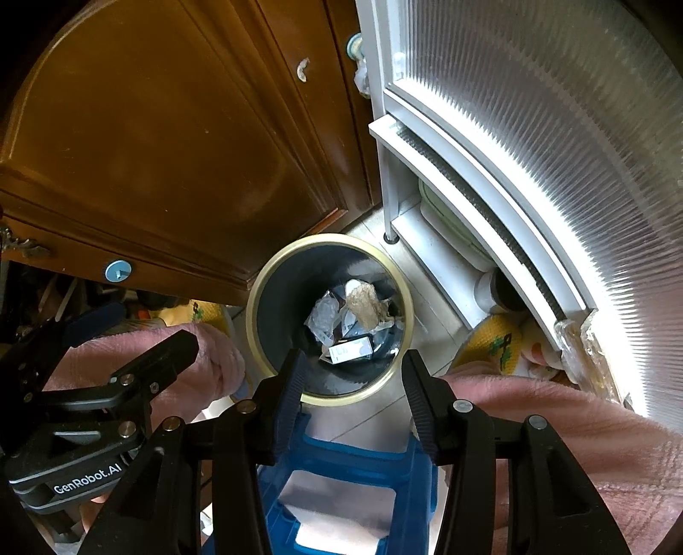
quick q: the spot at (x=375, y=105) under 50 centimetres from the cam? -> yep
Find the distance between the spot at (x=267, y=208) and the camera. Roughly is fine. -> about 36 centimetres
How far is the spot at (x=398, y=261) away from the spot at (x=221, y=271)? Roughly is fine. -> about 38 centimetres
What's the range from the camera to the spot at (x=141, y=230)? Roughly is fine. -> about 22 centimetres
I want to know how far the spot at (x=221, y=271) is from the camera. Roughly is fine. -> about 41 centimetres
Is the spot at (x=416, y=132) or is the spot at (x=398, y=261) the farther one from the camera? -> the spot at (x=398, y=261)
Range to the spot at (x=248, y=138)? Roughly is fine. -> about 23 centimetres
